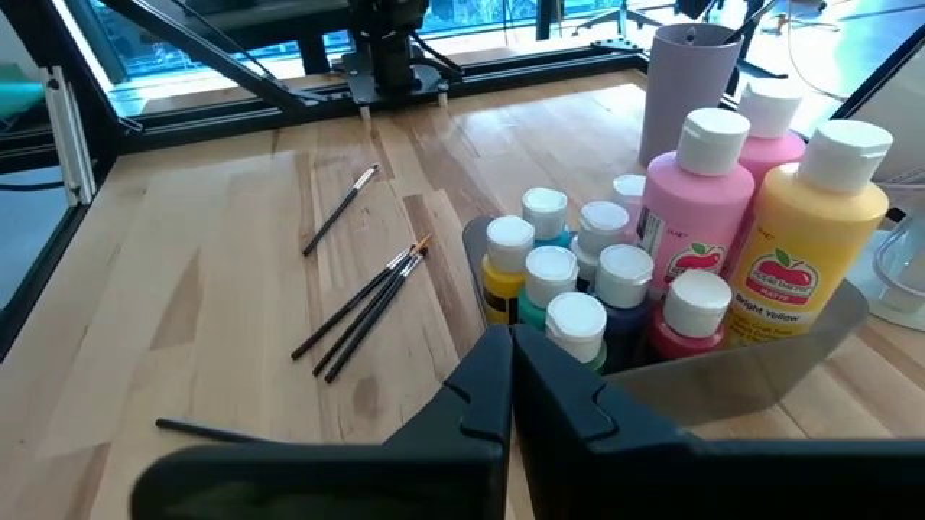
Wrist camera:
> What's the distance from my viewpoint to the pink bottle near (x=703, y=217)? (Unit: centimeters) Reply in plain English.
I'd say 22.3 cm.
> How long is the orange-yellow bottle near (x=817, y=237) please? (Unit: centimeters) Reply in plain English.
around 12.4 cm
> What distance is the orange-yellow bottle near (x=817, y=237) from the camera at? (Unit: centimeters) Reply in plain English.
I'd say 20.9 cm.
